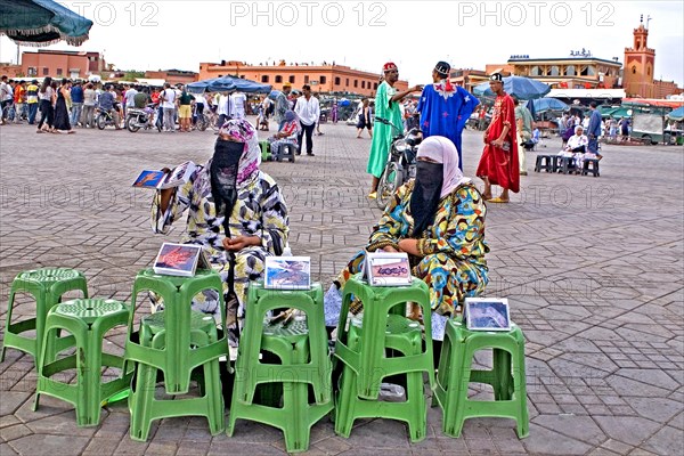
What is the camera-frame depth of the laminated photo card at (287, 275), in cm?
341.6
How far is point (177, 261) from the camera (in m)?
3.463
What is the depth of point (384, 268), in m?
3.488
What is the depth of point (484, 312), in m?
3.555
